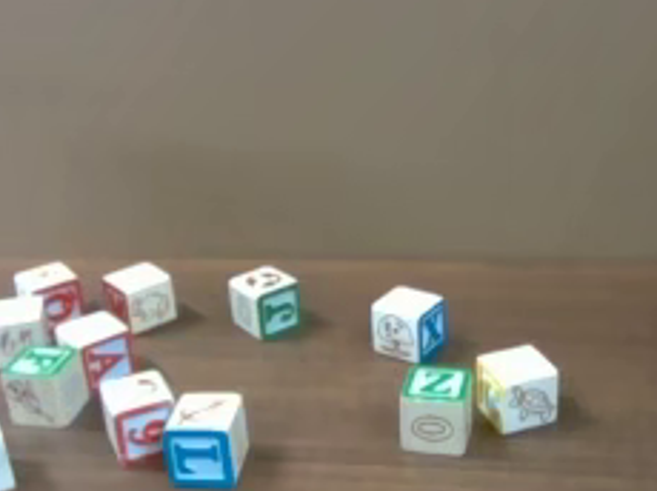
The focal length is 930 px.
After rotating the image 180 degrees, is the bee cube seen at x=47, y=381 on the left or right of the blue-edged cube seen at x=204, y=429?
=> Right
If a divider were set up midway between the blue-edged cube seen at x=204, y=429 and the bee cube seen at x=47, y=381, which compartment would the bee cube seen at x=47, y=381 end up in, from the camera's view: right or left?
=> Left
